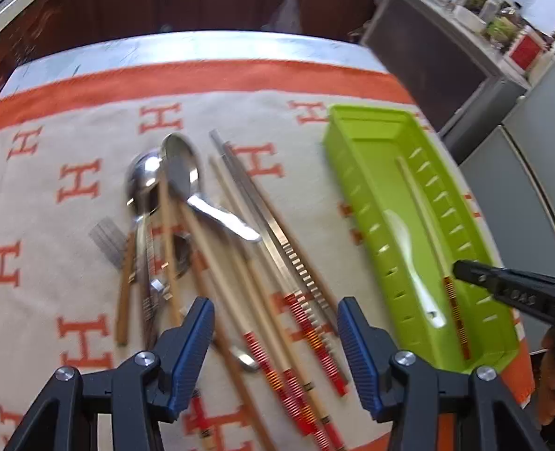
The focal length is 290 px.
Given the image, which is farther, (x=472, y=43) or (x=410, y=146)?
(x=472, y=43)

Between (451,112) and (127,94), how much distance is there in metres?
0.77

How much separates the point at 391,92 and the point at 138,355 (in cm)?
46.7

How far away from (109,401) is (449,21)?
938 mm

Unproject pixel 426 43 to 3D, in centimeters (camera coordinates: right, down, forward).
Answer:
(45.7, -55.9, 66.4)

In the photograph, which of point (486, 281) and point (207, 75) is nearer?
point (486, 281)

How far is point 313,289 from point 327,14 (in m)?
1.08

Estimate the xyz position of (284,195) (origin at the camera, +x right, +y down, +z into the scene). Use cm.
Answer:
(0.6, -2.7, 26.2)

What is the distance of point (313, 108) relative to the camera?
1.083 ft

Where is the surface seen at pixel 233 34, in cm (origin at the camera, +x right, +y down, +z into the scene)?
(-7.2, -31.5, 39.5)

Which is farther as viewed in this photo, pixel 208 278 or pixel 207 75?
pixel 207 75

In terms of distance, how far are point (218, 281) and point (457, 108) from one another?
76.8cm

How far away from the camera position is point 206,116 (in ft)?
0.94

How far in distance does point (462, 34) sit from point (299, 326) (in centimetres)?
80.9

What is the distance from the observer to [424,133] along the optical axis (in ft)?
0.94

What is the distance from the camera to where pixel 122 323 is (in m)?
0.18

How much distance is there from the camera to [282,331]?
20.1 cm

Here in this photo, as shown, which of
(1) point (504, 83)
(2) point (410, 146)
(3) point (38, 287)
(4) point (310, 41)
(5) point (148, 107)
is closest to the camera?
(3) point (38, 287)

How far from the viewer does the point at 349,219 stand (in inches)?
10.44

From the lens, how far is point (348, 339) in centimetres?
9.6

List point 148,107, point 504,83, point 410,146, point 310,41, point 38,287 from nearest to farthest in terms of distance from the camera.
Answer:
point 38,287 < point 148,107 < point 410,146 < point 310,41 < point 504,83

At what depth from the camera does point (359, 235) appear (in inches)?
10.20

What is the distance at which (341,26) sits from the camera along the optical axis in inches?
36.45
